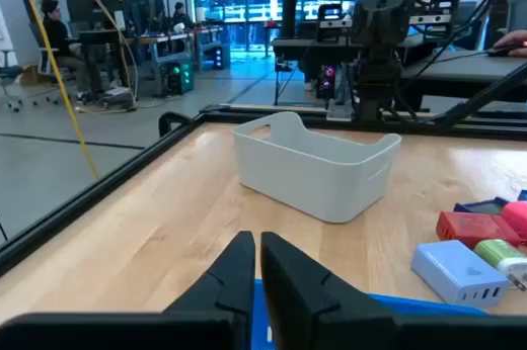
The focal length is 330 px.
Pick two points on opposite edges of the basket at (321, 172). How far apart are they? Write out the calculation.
True size ≈ 21.1 cm
Edge pixels: (236, 151), (387, 183)
Apparent size = √((387 − 236)² + (183 − 151)²) = 154 px
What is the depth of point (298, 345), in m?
0.068
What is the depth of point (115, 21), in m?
4.329
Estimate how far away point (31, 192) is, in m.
2.429
